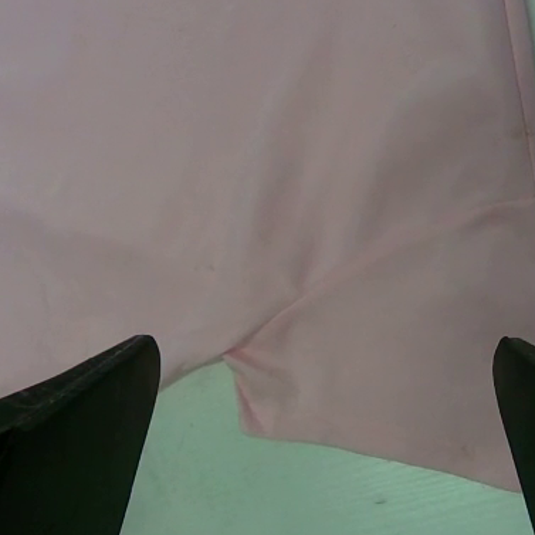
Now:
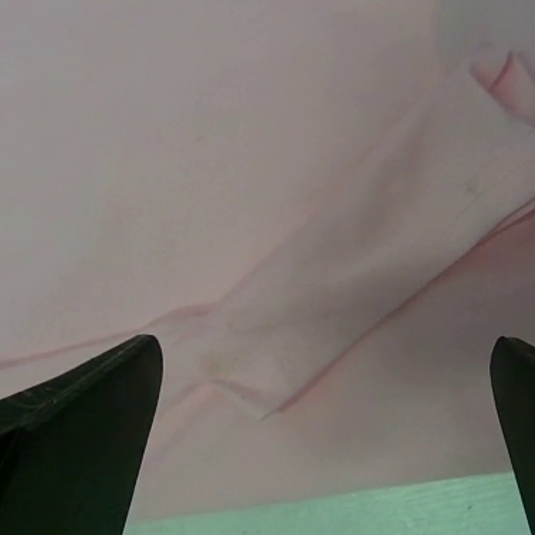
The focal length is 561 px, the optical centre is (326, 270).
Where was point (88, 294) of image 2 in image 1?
[5, 90]
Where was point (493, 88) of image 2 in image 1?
out of view
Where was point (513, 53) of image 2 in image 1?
out of view
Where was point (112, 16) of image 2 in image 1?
out of view
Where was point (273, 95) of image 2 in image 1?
out of view
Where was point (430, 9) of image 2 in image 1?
out of view
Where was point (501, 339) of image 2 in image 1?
on the gripper
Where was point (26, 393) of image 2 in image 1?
on the gripper
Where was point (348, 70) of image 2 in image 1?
out of view
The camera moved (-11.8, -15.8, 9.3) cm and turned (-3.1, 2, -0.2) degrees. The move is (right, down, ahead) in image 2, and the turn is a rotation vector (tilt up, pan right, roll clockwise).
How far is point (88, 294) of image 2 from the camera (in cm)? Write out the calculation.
Match in image 1: (5, 90)
Lens distortion: small
Without the rotation = (5, 90) rotated by (3.1, -2, 0.2) degrees = (-27, 50)
Parallax in y = 50 - 294 = -244 px
Pixels from centre = 50 - 270 = -220 px
Depth = (focal length * move down - pixels from centre * move ahead) / parallax = (561 * (-15.8) - (-220) * 9.3) / (-244) = (-8863.8 - (-2046)) / (-244) = -6817.8 / (-244) = 27.9 cm
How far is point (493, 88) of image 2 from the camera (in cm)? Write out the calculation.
Match in image 1: out of view, so can't triangulate
Depth ~ 18.6 cm
